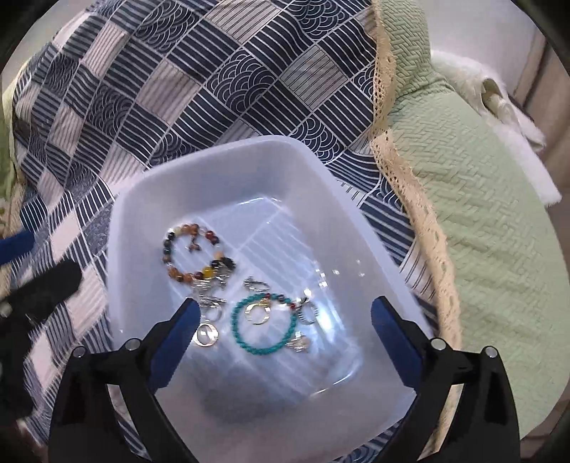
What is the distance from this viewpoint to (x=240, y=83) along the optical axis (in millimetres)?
228

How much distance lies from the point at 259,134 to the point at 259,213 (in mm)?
128

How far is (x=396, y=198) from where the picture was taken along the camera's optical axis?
0.774 feet

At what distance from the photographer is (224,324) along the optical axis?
188mm

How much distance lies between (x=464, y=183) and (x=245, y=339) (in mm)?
299

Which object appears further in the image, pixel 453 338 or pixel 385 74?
pixel 385 74

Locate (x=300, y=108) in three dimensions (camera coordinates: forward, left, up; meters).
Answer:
(0.276, -0.024, 0.184)

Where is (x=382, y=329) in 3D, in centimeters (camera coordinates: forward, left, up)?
(9.2, -4.9, -4.5)

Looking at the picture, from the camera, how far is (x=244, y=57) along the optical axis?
0.208 m

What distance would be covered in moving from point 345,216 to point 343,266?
0.045 m

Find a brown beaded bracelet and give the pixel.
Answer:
[194,253]

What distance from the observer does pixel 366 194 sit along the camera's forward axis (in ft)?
0.799

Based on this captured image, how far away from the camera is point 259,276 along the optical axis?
216mm

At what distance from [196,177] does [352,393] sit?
26.8 cm

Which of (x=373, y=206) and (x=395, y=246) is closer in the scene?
(x=395, y=246)

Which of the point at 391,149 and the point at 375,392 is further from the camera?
the point at 391,149

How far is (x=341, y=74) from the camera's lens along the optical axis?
0.786ft

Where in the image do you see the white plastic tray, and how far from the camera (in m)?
[143,199], 0.198 m

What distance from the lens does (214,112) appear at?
0.827 ft

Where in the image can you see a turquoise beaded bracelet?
(260, 329)
